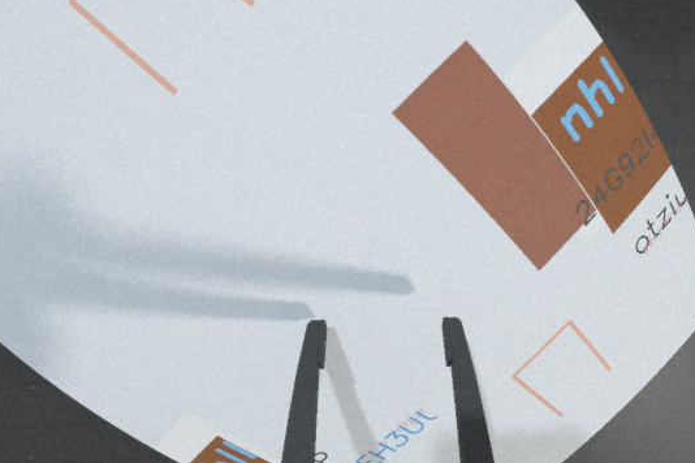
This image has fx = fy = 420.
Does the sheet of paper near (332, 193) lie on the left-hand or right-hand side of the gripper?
left
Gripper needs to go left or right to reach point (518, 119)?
right
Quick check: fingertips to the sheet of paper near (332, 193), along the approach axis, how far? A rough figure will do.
~2 cm
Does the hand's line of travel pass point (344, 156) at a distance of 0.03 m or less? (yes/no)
no
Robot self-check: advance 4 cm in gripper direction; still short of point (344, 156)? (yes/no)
no
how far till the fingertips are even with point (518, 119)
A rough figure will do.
~4 cm
